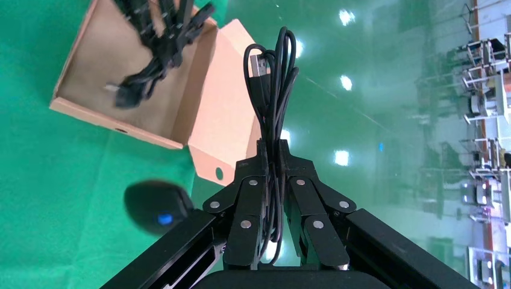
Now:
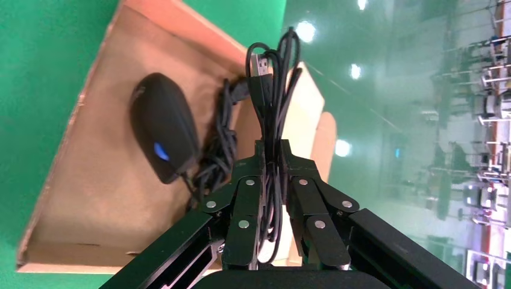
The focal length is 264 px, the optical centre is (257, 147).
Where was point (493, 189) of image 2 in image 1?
[488, 185]
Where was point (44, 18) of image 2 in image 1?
out of view
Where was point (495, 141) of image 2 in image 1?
[483, 138]
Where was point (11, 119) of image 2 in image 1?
[45, 34]
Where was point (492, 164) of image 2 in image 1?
[484, 162]
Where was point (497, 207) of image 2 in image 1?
[493, 203]
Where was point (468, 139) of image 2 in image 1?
[457, 138]
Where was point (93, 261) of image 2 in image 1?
[92, 116]
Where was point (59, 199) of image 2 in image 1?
[72, 85]
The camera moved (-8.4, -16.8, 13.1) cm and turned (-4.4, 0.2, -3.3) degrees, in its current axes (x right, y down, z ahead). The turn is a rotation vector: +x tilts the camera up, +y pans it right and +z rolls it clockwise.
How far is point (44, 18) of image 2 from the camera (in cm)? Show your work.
In image 1: out of view, so can't triangulate
Depth by eye ≈ 20.6 cm
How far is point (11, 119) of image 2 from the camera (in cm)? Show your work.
In image 1: (45, 34)
Lens distortion: small
Without the rotation = (45, 34) rotated by (4.4, -0.2, 3.3) degrees = (43, -4)
Parallax in y = -4 - 119 = -123 px
Pixels from centre = -4 - 147 = -151 px
Depth = (focal length · move down - pixels from centre · move ahead) / parallax = (264 · (-16.8) - (-151) · 13.1) / (-123) = (-4435.2 - (-1978.1)) / (-123) = -2457.1 / (-123) = 20.0 cm
